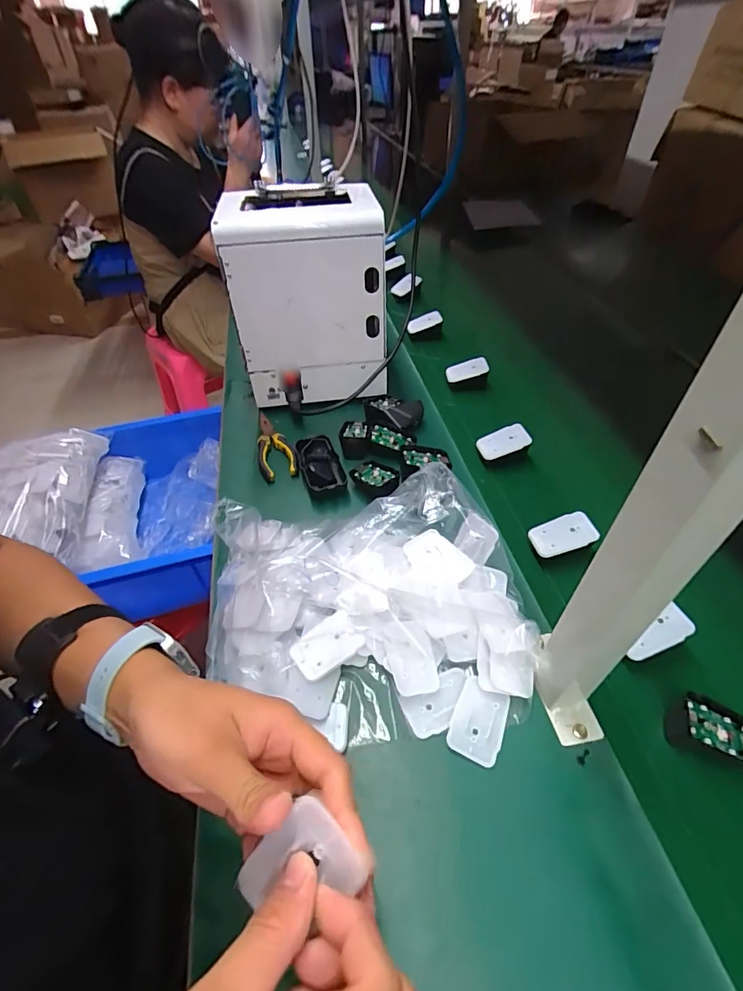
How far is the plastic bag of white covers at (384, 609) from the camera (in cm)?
43.5
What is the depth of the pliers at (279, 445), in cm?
66.4
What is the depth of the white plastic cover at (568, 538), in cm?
51.9
